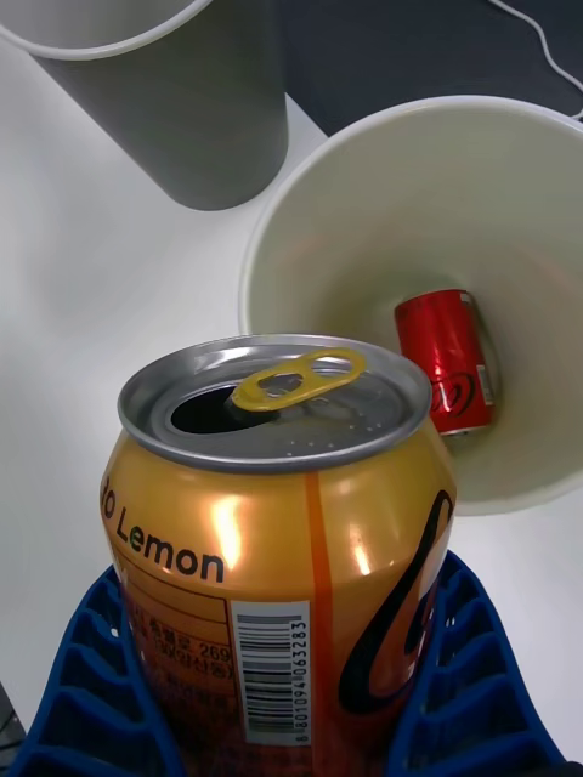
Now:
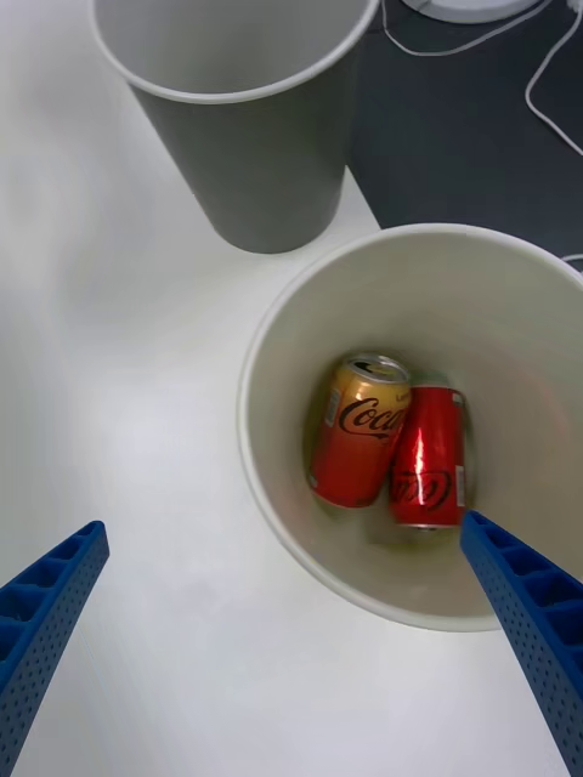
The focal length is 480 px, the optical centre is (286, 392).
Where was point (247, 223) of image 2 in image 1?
[200, 181]
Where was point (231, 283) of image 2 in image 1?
[202, 249]
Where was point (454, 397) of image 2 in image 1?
[462, 297]
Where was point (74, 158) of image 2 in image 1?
[7, 169]
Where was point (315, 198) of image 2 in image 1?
[261, 133]
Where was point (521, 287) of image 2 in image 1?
[504, 148]
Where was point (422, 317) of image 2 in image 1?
[406, 218]
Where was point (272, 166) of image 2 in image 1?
[208, 107]
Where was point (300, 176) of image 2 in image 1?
[240, 111]
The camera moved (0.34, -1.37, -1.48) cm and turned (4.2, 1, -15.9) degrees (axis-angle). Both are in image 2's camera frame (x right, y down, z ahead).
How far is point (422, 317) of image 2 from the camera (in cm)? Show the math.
Match in image 1: (406, 218)
Lens distortion: small
Corrected for the turn = (406, 218) rotated by (-4.2, -1, 15.9) degrees = (432, 294)
Shift in y = 294 - 317 = -23 px
Pixels from centre = 294 - 392 = -98 px
Depth = (focal length * move down - pixels from centre * move ahead) / shift = (480 * (-1.37) - (-98) * (-1.48)) / (-23) = (-657.6 - 145.04) / (-23) = -802.64 / (-23) = 34.9 cm
